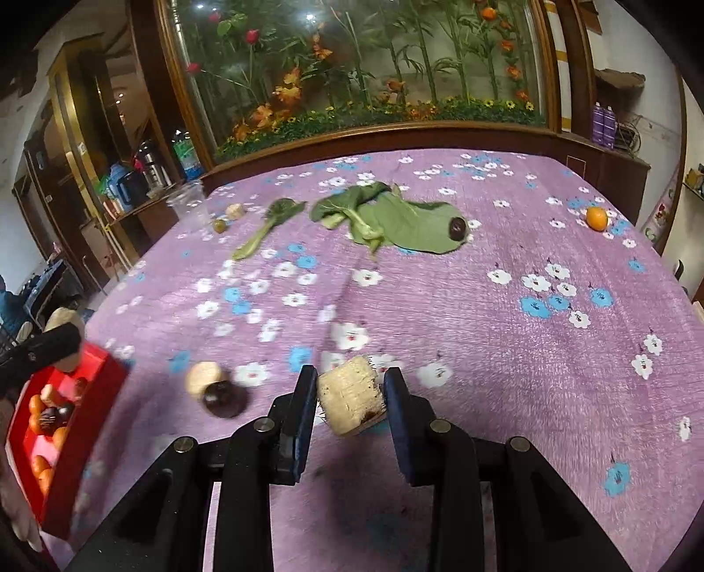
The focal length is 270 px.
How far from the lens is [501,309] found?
17.9cm

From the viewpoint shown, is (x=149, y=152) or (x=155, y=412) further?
(x=149, y=152)

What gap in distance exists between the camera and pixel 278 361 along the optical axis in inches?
7.36

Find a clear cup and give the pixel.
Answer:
[188, 205]

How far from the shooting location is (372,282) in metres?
0.228

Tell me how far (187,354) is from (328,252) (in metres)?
0.173

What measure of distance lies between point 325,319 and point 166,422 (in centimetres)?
15.7

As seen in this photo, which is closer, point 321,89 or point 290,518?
point 290,518

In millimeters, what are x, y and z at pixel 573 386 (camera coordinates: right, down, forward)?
(143, 53, 121)

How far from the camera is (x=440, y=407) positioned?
0.460 ft

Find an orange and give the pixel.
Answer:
(595, 218)

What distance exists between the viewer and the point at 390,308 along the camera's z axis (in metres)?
0.203

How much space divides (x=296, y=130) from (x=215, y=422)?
1.312 metres

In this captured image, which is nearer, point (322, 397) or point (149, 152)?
point (322, 397)

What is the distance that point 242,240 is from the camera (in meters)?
0.351

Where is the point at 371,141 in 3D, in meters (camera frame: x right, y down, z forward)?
(0.104, -0.714, 1.031)

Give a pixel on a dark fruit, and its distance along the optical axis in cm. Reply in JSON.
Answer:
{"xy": [457, 228], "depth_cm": 24.5}

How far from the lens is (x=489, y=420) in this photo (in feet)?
0.414

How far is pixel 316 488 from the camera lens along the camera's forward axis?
11.9cm

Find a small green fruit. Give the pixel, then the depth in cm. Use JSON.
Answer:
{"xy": [219, 225], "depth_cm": 38.7}

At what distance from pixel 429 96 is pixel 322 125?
517 millimetres

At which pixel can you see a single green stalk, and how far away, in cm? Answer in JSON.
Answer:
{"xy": [264, 228], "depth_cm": 34.4}
